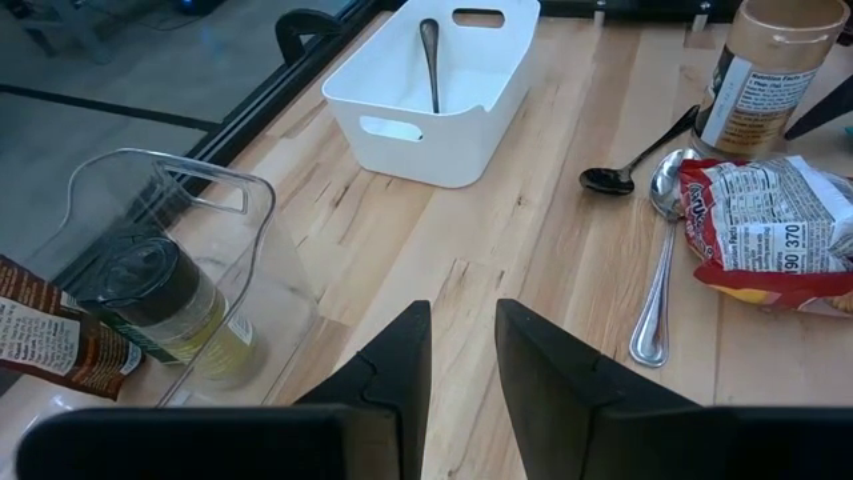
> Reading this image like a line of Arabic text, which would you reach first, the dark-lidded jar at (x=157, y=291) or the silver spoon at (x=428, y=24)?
the silver spoon
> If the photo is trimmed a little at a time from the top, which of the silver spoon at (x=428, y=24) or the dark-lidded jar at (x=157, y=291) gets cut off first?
the silver spoon
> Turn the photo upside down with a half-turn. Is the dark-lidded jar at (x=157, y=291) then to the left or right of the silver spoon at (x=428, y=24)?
right
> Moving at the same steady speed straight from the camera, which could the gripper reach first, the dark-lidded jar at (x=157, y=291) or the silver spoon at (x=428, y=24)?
the dark-lidded jar
